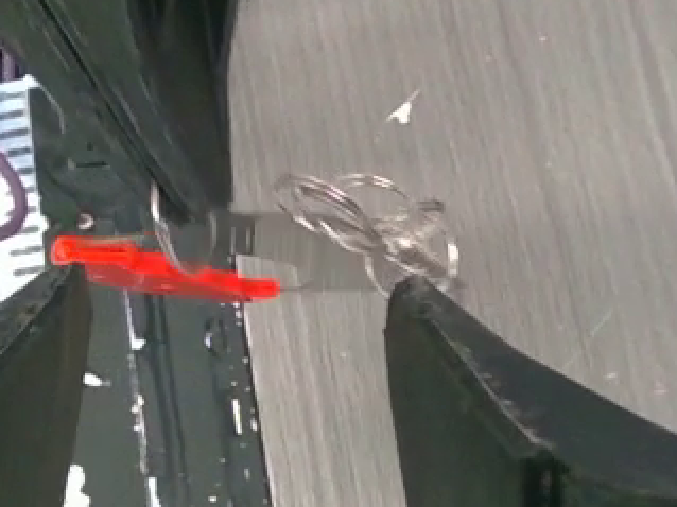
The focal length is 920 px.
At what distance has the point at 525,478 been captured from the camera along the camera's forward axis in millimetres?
79

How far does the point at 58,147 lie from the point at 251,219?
11.3 centimetres

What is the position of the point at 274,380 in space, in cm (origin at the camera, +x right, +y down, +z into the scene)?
(-3.4, 6.4, 47.3)

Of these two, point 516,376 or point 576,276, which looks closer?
point 516,376

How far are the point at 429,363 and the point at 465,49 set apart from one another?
395 millimetres

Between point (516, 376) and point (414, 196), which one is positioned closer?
point (516, 376)

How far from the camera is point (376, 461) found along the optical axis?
46.7 cm

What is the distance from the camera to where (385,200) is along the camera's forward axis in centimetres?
48.1

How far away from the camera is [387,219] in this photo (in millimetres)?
479

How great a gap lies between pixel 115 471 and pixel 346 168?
196mm

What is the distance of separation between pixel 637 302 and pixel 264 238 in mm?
188

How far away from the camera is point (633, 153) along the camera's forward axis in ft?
1.568

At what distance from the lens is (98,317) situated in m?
0.478

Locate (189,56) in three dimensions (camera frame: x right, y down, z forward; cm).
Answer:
(-2.8, -3.7, 17.1)

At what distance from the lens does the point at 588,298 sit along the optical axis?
47.1 cm

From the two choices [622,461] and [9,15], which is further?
[9,15]

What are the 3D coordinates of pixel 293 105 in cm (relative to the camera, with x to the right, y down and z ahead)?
(-2.5, -8.0, 48.9)

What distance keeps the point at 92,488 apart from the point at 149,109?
1.161 feet

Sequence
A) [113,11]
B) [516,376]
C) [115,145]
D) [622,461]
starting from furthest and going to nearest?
[115,145] > [113,11] > [516,376] > [622,461]

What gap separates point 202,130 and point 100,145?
2.0cm

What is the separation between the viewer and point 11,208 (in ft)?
1.596

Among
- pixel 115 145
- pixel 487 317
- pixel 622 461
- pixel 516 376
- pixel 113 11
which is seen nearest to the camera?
pixel 622 461

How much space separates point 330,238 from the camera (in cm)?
48.0
